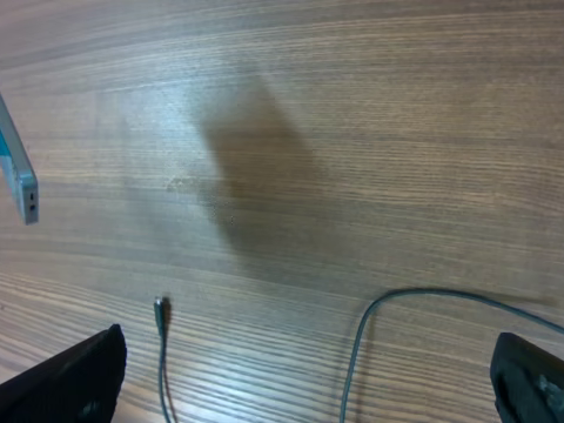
The depth of the surface at column 24, row 94 is forty-eight centimetres.
Of the surface at column 59, row 194 and the surface at column 244, row 172, the camera is closer to the surface at column 244, row 172.
Judging by eye, the surface at column 156, row 55 is forty centimetres from the camera.
